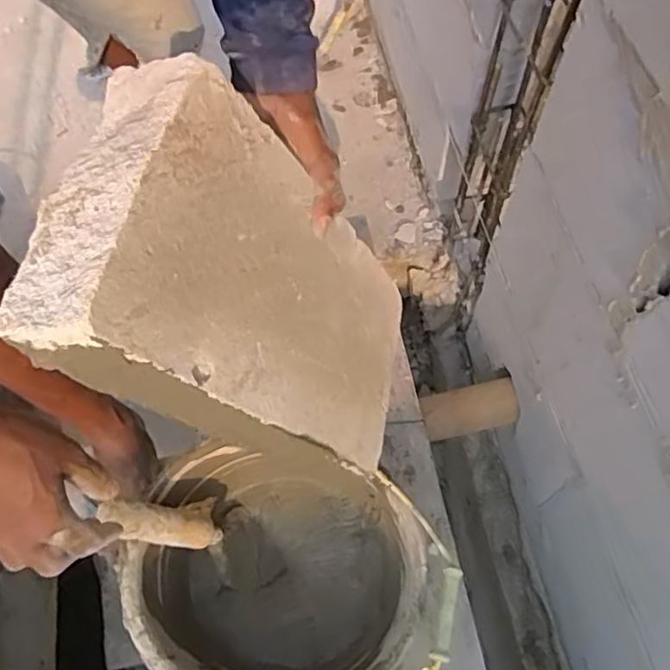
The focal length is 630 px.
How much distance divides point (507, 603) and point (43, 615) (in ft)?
2.677

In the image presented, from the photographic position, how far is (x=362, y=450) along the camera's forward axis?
1.821ft

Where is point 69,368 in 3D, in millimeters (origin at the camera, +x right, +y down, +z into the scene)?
(-152, 19, 367)

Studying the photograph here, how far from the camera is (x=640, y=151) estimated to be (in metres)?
0.495

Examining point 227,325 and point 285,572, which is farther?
point 285,572

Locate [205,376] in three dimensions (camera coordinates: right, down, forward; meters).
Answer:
(-0.079, 0.026, 0.392)

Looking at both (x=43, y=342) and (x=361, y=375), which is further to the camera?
(x=361, y=375)

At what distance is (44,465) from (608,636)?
63.9cm

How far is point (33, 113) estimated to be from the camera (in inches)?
50.64

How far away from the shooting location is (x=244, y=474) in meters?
0.724

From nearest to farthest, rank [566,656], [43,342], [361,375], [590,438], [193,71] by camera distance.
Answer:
[43,342] < [193,71] < [361,375] < [590,438] < [566,656]

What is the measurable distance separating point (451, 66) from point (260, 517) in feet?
2.246

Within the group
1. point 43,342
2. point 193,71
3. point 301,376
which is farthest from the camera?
point 301,376

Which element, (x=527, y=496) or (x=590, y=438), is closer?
(x=590, y=438)

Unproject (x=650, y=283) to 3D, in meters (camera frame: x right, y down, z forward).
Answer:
(0.262, -0.043, 0.519)

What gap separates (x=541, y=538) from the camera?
0.896m

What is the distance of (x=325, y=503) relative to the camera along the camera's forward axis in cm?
72.9

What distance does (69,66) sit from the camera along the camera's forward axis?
4.357ft

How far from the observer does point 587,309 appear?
0.629m

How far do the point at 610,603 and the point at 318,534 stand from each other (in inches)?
13.15

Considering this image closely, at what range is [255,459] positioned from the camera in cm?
72.4

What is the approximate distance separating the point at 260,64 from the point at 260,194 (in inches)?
4.56

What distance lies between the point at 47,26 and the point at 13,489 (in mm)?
1291
